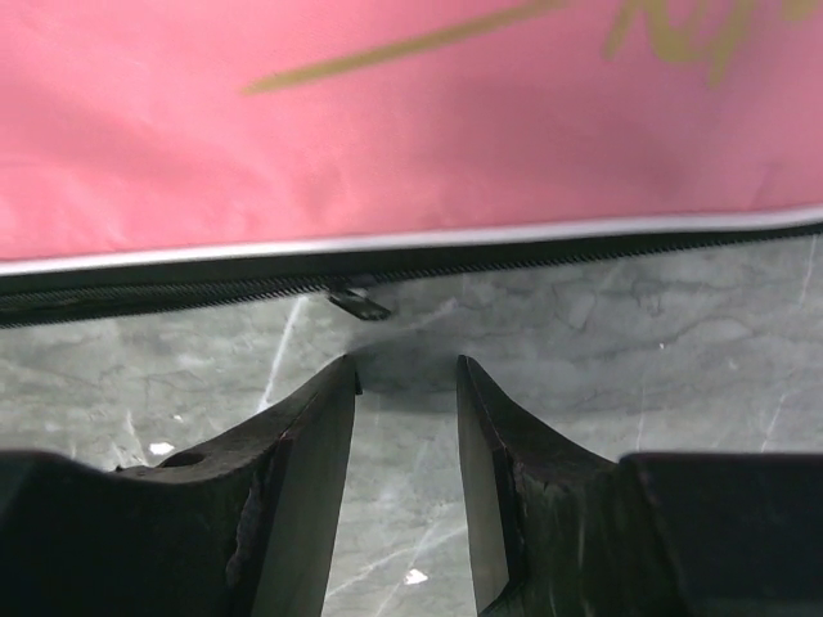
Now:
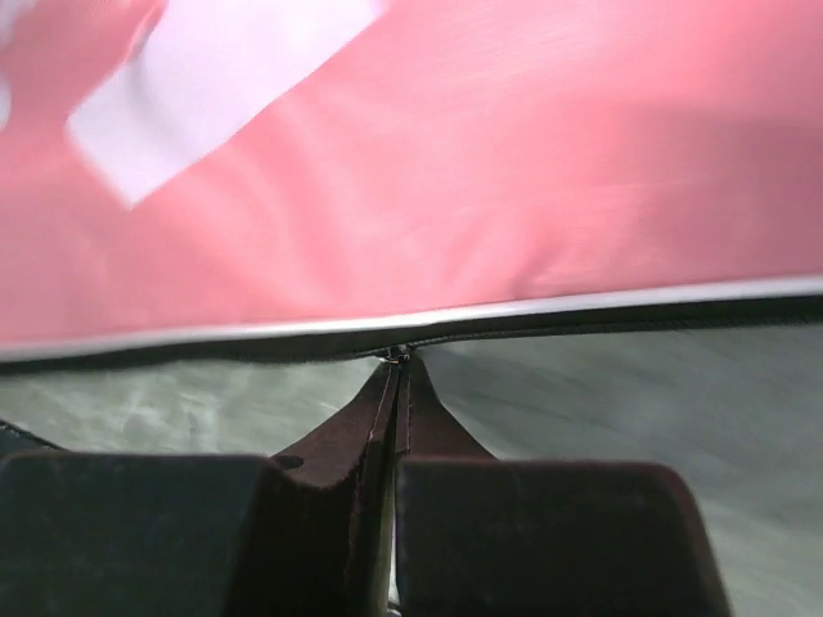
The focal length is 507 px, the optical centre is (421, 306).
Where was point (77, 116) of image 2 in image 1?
out of view
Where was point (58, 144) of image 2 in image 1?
out of view
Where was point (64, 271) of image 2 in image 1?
out of view
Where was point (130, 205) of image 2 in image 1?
out of view
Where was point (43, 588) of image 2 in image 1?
on the gripper
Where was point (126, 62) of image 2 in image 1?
out of view
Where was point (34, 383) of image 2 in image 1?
out of view
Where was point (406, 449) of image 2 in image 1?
on the gripper
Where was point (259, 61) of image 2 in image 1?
out of view
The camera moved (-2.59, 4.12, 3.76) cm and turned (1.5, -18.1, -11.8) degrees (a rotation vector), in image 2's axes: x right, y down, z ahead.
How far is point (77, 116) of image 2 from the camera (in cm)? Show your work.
Match in image 1: out of view, so can't triangulate
Depth ≈ 16.9 cm
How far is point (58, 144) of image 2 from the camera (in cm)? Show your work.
Match in image 1: out of view, so can't triangulate
Depth ≈ 17.5 cm
